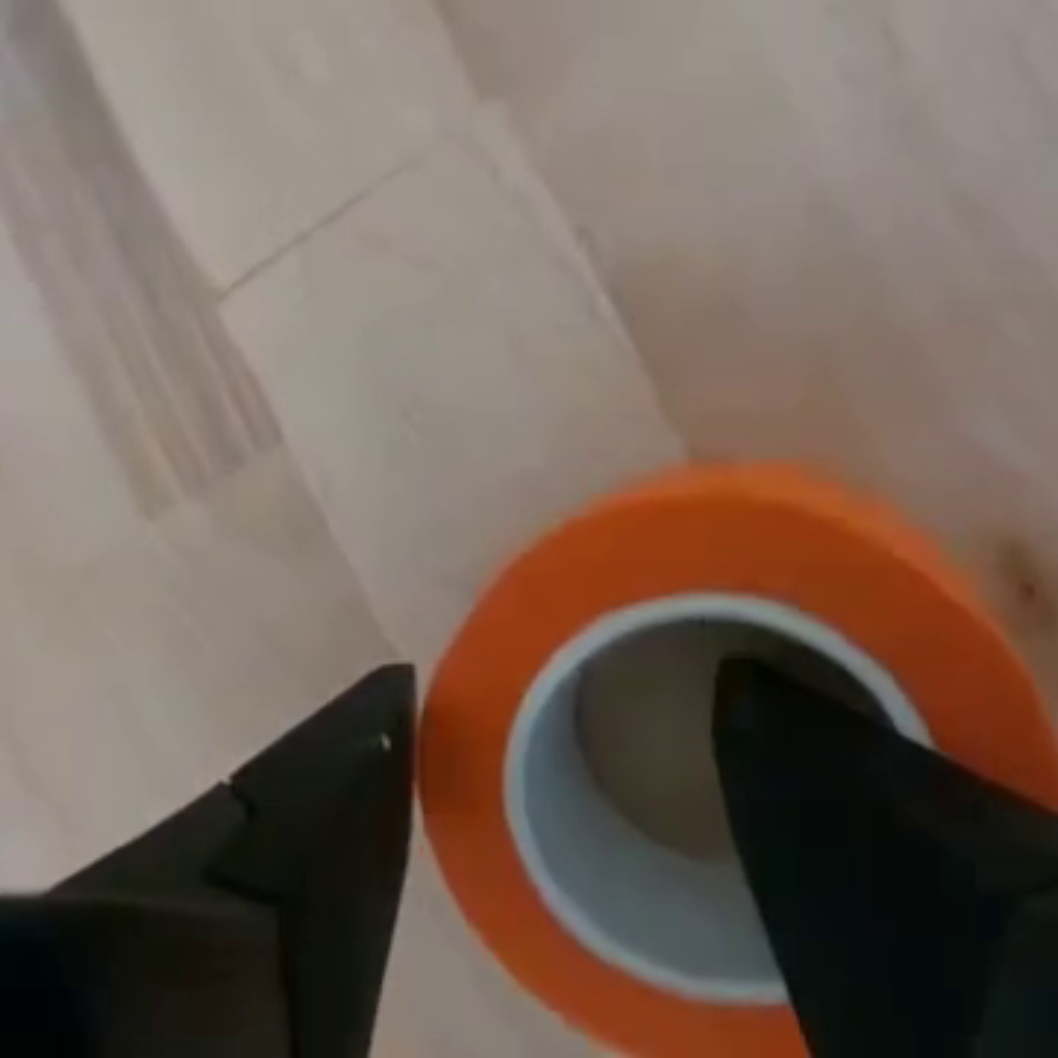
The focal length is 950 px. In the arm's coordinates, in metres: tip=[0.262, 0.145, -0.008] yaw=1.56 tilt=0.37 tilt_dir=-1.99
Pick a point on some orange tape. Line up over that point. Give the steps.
Orange tape: pixel (477, 724)
Spot straight below the gripper: (564, 695)
Gap right in the image ~ -0.003 m
Gap up in the image ~ 0.005 m (as if seen from straight overhead; perspective puts the point's pixel below the landing spot)
Image right, in the arm's axes = (cos(yaw), sin(yaw)) = (cos(1.56), sin(1.56)) = (0.011, 1.000)
Image up, in the arm's axes = (-sin(yaw), cos(yaw)) = (-1.000, 0.011)
Move = gap right * image right + gap up * image up = -0.003 * (0.011, 1.000) + 0.005 * (-1.000, 0.011) = (-0.005, -0.003) m
New position = tip + move = (0.262, 0.145) + (-0.005, -0.003) = (0.257, 0.142) m
Length of the move = sqrt((-0.005)**2 + (-0.003)**2) = 0.006 m
Lined up to begin with (within 0.02 m)? 0.006 < 0.02, so yes
